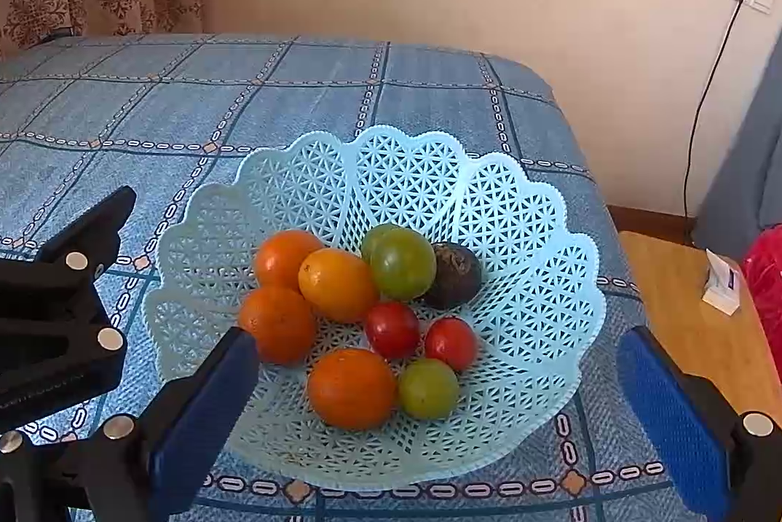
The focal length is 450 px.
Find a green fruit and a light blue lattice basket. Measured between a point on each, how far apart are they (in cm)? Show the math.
Green fruit: pixel (429, 385), depth ≈ 17.7 cm
Light blue lattice basket: pixel (538, 313), depth ≈ 21.8 cm
Offset across the image ≈ 5.9 cm
Depth offset = 21.8 - 17.7 = 4.1 cm
Distance = √(offset across the image² + depth offset²) = √(5.9² + 4.1²) = 7.2 cm
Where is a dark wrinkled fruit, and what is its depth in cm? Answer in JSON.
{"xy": [457, 283], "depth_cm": 23.2}
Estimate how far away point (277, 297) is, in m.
0.202
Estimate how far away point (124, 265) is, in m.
0.243
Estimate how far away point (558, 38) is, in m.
1.128
